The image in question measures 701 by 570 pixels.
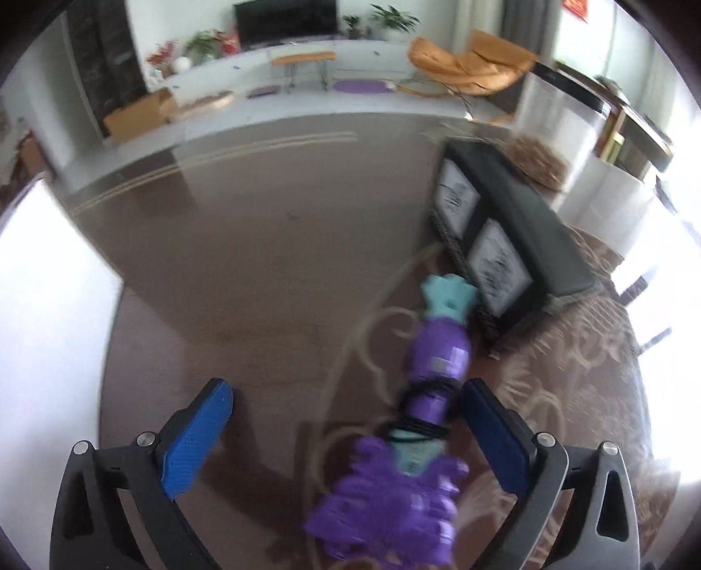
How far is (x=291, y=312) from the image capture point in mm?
146

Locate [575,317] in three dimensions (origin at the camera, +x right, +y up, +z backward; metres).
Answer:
(0.159, -0.019, -0.143)

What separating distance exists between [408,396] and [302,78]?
2618 mm

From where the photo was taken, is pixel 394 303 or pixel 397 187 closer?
pixel 394 303

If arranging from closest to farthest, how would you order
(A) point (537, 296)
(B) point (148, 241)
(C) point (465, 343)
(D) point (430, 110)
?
(A) point (537, 296) < (C) point (465, 343) < (B) point (148, 241) < (D) point (430, 110)

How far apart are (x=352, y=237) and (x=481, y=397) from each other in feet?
0.41

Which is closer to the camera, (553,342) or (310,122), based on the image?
(553,342)

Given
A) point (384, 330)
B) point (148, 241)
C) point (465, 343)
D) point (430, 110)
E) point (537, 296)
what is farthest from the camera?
point (430, 110)

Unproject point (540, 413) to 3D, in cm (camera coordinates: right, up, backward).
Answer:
(10.6, -6.8, -11.1)

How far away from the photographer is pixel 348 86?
6.041 feet

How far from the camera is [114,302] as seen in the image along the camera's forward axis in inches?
5.58

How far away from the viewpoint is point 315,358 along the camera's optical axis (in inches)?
5.17

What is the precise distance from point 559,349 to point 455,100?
2395mm

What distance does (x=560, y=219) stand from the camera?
20.0cm

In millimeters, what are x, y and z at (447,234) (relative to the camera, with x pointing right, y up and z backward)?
(61, 32, -163)

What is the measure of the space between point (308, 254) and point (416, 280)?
0.07 m

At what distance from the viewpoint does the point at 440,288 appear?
136mm

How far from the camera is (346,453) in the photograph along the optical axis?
4.17 inches

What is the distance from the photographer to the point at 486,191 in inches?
4.62

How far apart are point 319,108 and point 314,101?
6.18 inches

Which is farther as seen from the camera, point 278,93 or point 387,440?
point 278,93

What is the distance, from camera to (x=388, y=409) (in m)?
0.12

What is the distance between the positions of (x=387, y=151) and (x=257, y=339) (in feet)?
0.68
